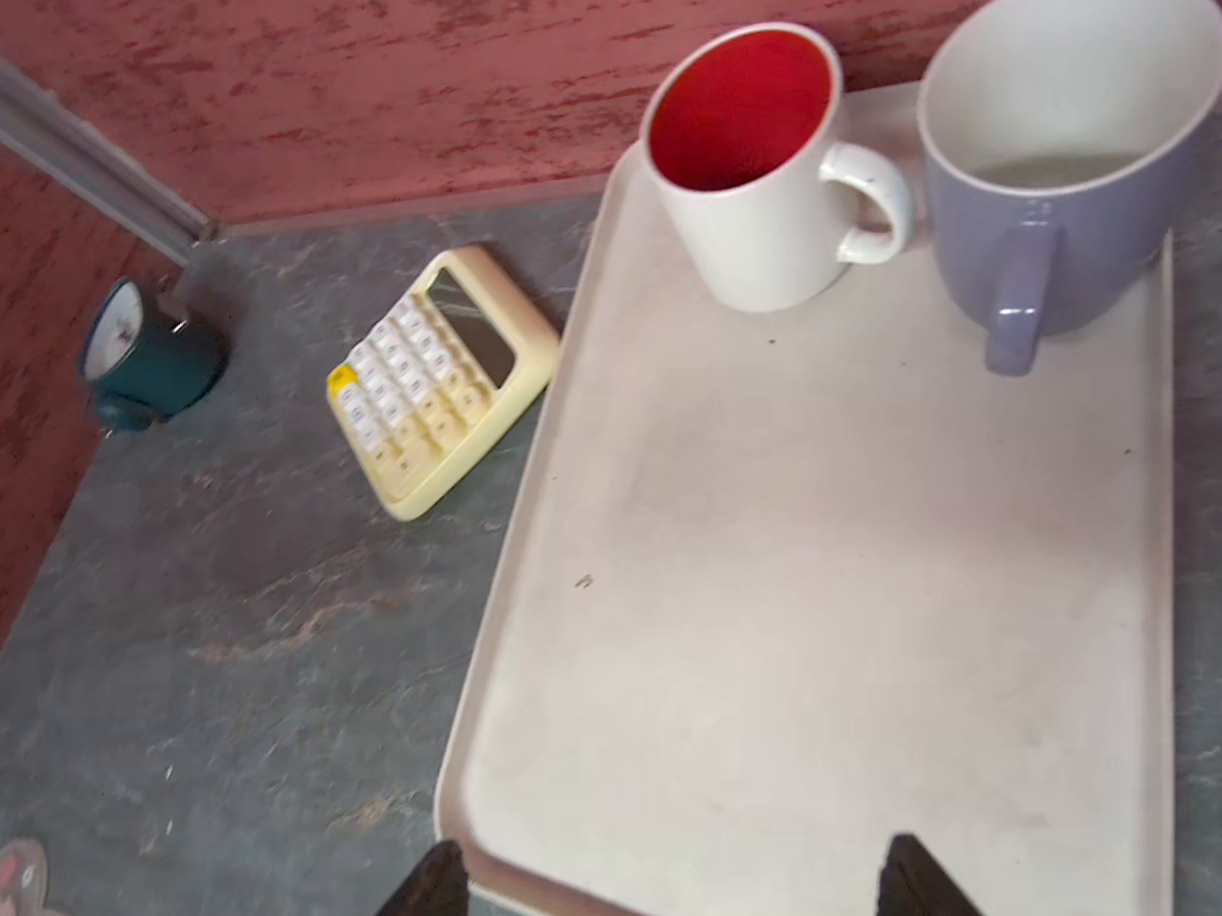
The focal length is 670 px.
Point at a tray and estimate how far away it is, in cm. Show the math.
Position in the image: (825, 634)
Endpoints: (502, 556), (1172, 687)
Apparent span = √((1172 − 502)² + (687 − 556)²) = 683 px
Actual span ≈ 27.3 cm
Depth = focal length × actual span ÷ apparent span = 670 × 27.3 ÷ 683 = 26.8 cm
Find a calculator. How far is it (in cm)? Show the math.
Position in the image: (452, 364)
Endpoints: (358, 461), (521, 292)
Apparent span = √((521 − 358)² + (461 − 292)²) = 235 px
Actual span ≈ 13.0 cm
Depth = focal length × actual span ÷ apparent span = 670 × 13.0 ÷ 235 = 37.1 cm
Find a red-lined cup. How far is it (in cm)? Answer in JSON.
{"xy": [724, 139], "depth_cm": 31.3}
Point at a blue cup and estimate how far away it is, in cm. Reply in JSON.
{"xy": [1071, 89], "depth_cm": 24.4}
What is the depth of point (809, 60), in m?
0.274
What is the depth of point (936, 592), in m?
0.259
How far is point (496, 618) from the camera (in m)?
0.326
